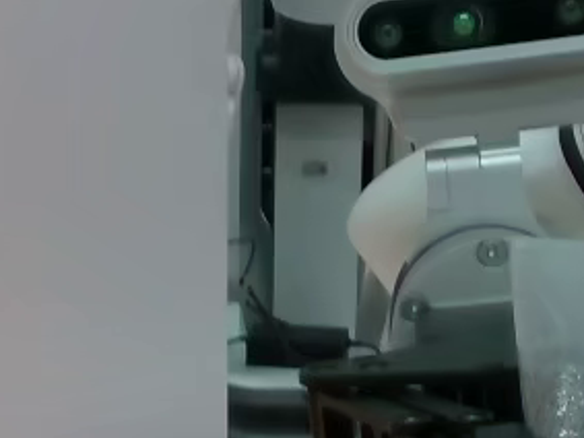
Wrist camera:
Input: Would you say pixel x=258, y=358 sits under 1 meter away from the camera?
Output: No.
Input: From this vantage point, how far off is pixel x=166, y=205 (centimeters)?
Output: 71.6
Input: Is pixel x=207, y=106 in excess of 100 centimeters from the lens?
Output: No.
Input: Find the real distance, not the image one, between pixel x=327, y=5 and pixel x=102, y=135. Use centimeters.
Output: 163.0
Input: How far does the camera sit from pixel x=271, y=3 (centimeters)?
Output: 239.0
